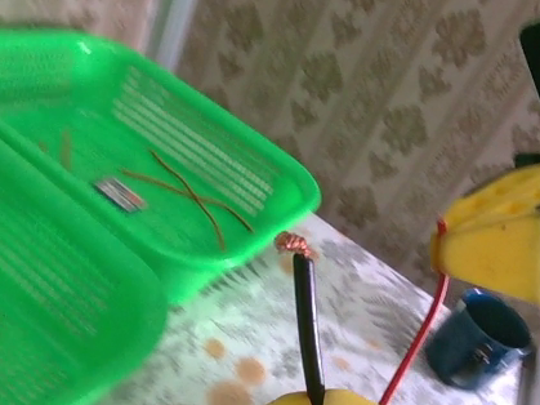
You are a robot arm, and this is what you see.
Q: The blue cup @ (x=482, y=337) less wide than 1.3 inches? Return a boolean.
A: False
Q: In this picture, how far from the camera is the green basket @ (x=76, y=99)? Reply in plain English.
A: Depth: 25.2 inches.
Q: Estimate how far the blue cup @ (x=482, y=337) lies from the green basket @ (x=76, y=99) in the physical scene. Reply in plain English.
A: About 22.3 inches, straight-line.
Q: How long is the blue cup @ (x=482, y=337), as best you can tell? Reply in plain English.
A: It's 4.6 inches long.
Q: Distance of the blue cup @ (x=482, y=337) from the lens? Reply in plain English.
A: About 20.3 inches.
